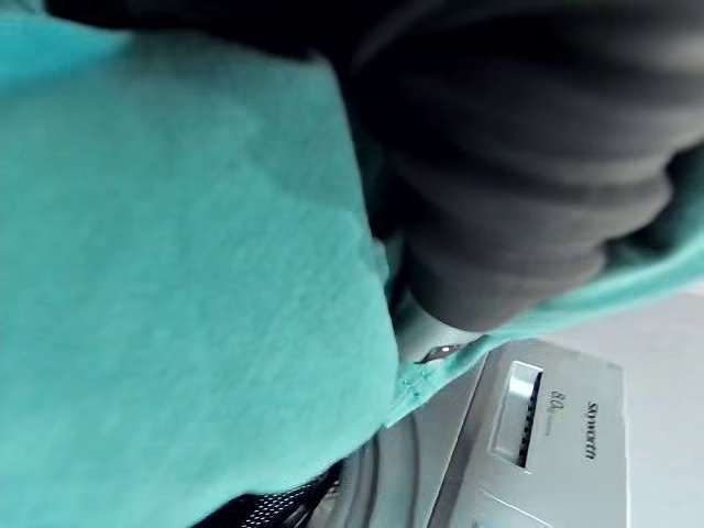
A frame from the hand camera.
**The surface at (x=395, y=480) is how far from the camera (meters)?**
0.272

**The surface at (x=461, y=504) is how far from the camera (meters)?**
0.245

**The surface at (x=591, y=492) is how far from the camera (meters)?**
0.245

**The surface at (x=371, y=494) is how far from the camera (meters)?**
0.271

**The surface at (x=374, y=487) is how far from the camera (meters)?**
0.274

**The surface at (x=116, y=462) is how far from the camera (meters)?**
0.046

